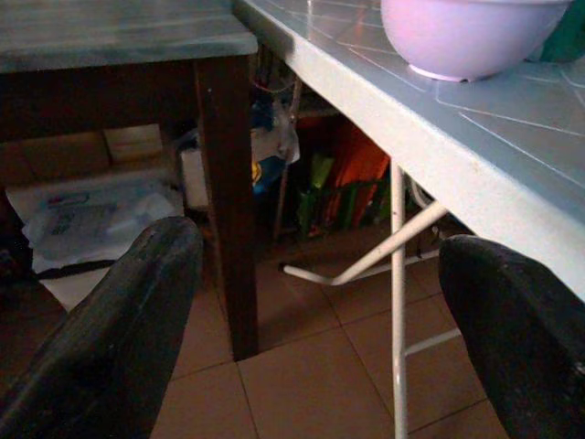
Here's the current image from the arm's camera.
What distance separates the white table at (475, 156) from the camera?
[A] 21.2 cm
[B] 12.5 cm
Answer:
A
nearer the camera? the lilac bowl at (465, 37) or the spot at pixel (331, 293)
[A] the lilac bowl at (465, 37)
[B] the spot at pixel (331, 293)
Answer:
A
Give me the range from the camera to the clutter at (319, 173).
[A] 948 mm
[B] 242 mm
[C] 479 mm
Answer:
A
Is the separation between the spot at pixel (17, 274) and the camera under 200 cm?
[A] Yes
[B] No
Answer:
A
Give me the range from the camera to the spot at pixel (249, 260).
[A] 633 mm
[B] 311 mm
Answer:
A
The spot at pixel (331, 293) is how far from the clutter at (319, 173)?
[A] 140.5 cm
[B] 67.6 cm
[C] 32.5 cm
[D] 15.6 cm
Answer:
C
